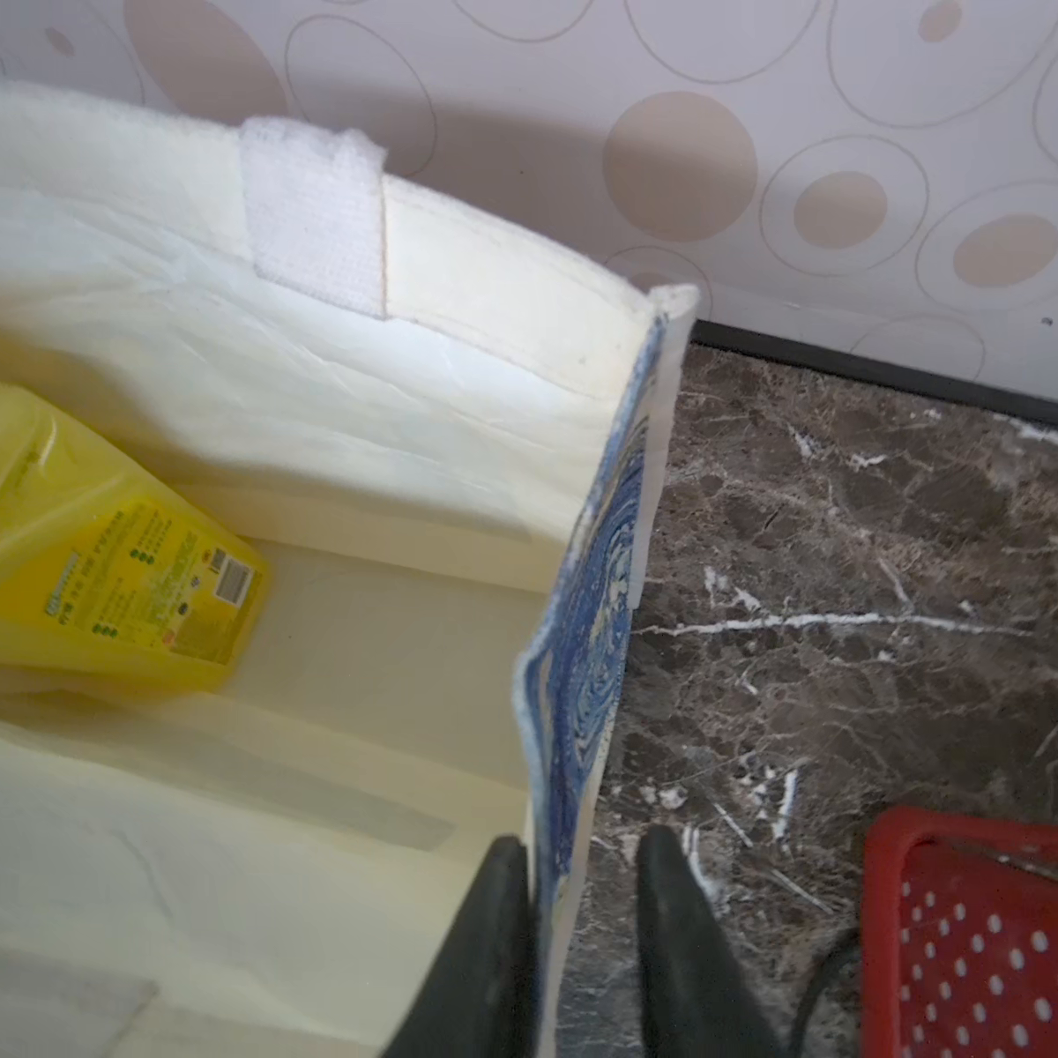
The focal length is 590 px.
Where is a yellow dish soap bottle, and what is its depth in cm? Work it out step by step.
Pixel: (57, 548)
Edge pixels: (6, 665), (72, 417)
Size in pixels = sqrt((72 - 6)^2 + (665 - 417)^2) = 257 px
True size ≈ 9.7 cm
Depth = focal length * true size / size in pixels = 590 * 9.7 / 257 = 22.3 cm
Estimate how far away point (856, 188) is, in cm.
37.8
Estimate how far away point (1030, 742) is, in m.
0.39
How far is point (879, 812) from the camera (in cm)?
37.0
